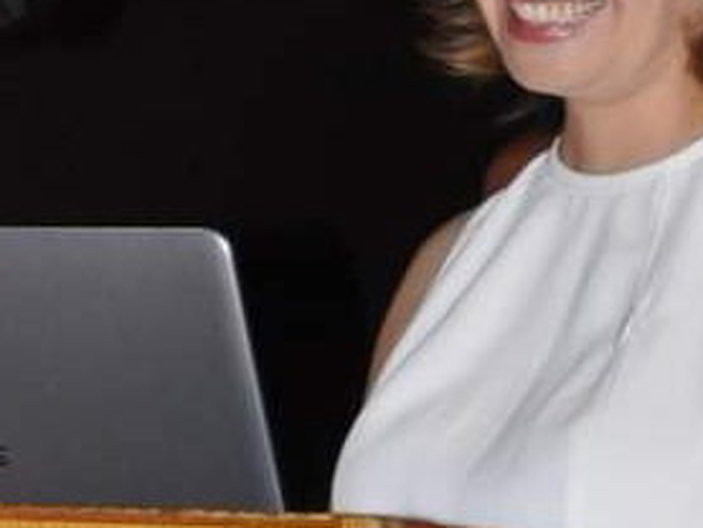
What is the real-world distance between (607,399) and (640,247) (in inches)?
7.9

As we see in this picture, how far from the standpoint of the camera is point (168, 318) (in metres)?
2.80

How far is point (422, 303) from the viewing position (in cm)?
349

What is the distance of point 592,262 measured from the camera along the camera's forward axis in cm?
330

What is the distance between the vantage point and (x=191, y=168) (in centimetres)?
733

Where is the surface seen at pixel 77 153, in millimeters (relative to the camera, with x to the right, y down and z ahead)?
(-417, -168, 7232)

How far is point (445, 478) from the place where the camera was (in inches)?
124

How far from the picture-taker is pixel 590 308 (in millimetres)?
3241

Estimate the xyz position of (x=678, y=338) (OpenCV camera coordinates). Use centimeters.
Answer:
(21, 5, 307)

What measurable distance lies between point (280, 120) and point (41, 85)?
0.40m

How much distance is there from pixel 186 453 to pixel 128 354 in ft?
0.24

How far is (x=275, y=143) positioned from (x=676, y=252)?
14.0 ft

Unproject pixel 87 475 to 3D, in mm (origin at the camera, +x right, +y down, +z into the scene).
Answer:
(-159, 128, 2870)

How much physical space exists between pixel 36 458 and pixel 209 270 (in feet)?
0.58

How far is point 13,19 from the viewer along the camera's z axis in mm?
3275

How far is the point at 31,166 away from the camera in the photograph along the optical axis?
721 cm

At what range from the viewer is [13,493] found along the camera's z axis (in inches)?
113
